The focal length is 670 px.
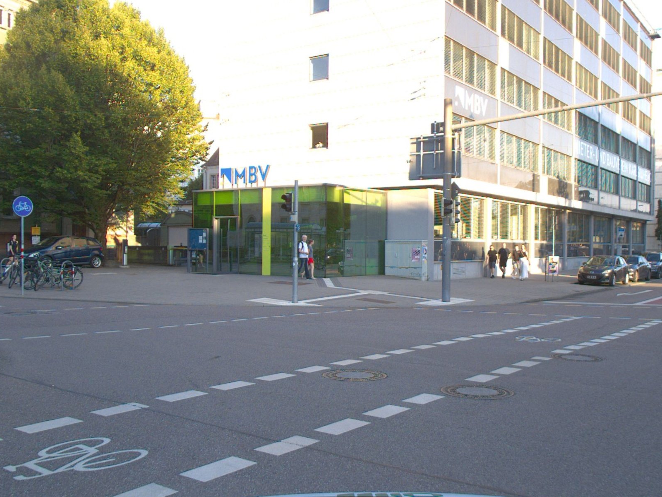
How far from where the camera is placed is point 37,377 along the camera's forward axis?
779 centimetres

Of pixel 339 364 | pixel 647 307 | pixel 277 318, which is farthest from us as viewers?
pixel 647 307

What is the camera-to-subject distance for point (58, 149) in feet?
110

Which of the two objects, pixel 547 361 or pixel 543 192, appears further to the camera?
pixel 543 192

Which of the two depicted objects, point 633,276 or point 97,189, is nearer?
point 97,189

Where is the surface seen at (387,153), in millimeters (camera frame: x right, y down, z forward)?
(2667, -4285, 31707)

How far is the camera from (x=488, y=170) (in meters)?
35.0

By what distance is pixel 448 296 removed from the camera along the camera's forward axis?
2180cm

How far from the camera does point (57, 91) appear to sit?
1275 inches

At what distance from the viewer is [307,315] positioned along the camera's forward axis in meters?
16.1

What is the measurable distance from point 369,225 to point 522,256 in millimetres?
8309

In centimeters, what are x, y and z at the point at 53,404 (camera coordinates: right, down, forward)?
(-263, 140, 643)

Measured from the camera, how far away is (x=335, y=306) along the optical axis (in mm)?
19119

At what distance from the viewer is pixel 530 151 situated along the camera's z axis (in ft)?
132

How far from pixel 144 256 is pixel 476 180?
22020 millimetres

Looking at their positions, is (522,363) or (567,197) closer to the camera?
(522,363)

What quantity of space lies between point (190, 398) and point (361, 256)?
25681mm

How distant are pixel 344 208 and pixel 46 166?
15.5 metres

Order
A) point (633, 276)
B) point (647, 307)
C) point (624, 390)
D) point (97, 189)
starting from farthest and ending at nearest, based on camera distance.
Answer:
point (633, 276)
point (97, 189)
point (647, 307)
point (624, 390)

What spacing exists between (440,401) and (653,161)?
7047cm

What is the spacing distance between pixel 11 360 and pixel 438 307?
13.3m

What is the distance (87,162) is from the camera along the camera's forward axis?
3382cm

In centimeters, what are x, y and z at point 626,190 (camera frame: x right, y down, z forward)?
(2691, -502, 5995)
